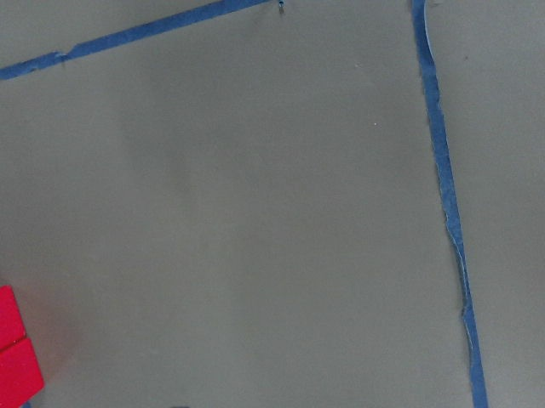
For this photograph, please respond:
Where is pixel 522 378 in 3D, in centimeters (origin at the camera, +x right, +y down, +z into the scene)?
(18.4, 13.0, 28.9)

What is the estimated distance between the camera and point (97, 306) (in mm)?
344

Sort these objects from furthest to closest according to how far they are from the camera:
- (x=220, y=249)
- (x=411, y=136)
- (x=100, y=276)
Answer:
(x=100, y=276)
(x=220, y=249)
(x=411, y=136)

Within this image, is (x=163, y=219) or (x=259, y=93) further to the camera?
(x=163, y=219)

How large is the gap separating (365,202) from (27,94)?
0.951 feet

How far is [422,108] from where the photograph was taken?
0.275m

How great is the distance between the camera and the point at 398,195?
28.6 centimetres

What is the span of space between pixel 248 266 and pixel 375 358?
0.402 feet

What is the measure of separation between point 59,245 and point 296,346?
22.1 cm

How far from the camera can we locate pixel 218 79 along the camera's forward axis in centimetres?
29.7

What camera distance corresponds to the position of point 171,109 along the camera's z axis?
1.008 feet

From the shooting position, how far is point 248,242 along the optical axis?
311 millimetres

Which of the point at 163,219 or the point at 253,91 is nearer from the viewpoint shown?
the point at 253,91

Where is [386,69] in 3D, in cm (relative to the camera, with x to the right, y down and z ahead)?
(7.9, -9.4, 27.6)

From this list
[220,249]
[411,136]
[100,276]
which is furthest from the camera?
[100,276]

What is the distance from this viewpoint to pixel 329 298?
306 millimetres

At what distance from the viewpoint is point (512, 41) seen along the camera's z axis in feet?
0.851

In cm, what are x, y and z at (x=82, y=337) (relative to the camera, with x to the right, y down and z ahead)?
(-17.1, 12.1, 35.1)

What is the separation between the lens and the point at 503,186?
0.895ft

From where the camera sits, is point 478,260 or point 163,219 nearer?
point 478,260

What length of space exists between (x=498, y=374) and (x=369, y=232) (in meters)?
0.143

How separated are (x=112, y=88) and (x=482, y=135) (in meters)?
0.279

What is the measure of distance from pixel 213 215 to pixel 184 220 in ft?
0.082
